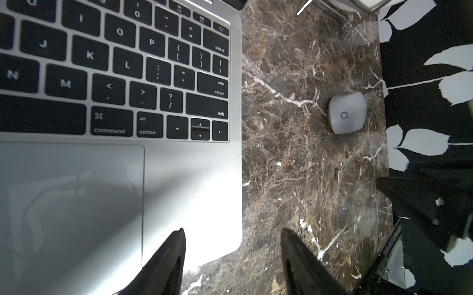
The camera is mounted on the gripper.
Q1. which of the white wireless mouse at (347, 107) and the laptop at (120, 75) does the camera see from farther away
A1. white wireless mouse

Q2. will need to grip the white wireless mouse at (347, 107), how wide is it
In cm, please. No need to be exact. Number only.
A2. 7

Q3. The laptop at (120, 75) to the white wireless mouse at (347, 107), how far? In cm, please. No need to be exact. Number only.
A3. 30

